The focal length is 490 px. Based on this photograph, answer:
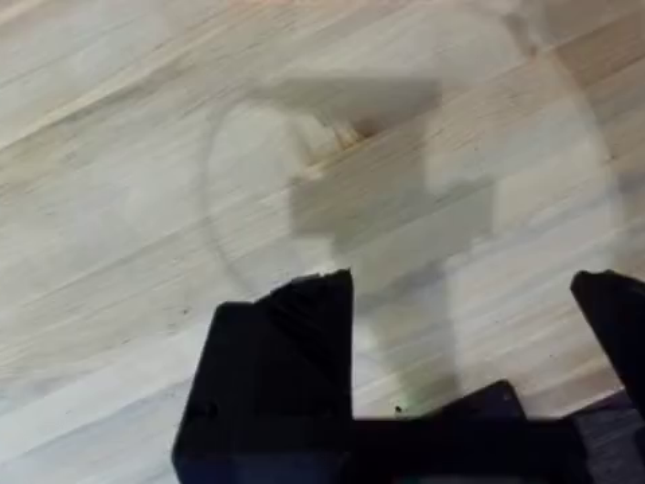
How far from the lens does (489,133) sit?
461 mm

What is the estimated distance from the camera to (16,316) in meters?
0.507

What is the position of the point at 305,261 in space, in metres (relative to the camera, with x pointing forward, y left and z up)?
(0.489, 0.016, -0.019)

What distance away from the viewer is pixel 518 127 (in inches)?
18.07

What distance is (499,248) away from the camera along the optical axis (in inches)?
18.98

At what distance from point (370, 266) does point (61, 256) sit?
30.3 centimetres

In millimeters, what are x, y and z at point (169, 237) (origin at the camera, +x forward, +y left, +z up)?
(488, 148, 4)

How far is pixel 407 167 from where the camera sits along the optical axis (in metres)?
0.469

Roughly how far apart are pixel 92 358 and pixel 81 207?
15.4cm

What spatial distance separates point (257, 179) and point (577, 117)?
312mm

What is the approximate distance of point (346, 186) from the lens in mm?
474

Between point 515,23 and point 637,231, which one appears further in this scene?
point 637,231

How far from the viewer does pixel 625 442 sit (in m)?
0.518

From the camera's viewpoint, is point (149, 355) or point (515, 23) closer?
point (515, 23)

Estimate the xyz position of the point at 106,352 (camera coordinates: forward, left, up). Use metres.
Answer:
(0.512, 0.219, -0.113)

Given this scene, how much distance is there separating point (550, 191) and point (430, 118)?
0.139m

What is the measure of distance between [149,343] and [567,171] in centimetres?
45.2

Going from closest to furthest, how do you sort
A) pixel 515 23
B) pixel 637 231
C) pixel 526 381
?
pixel 515 23 < pixel 637 231 < pixel 526 381

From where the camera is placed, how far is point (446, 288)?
1.612 feet

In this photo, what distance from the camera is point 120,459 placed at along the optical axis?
53.6 cm

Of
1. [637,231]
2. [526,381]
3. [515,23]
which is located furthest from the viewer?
[526,381]

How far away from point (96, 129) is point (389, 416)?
409mm
